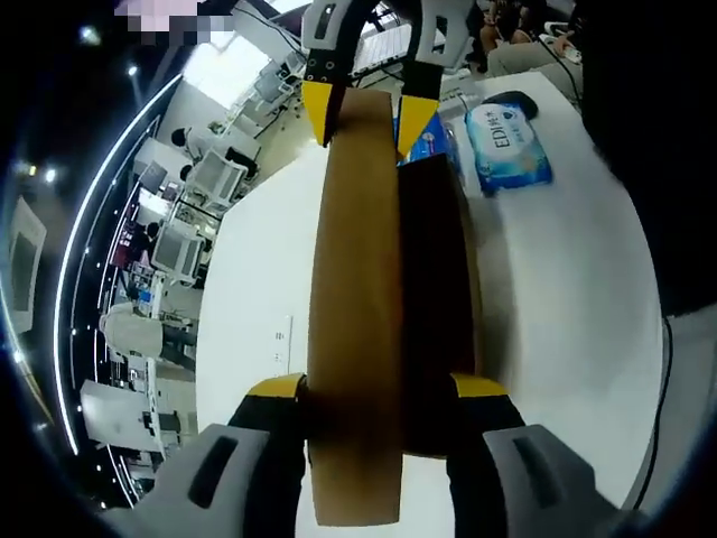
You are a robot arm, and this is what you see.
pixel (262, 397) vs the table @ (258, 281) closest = Pixel (262, 397).
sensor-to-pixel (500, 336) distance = 224 mm.
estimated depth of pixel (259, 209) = 642 mm.
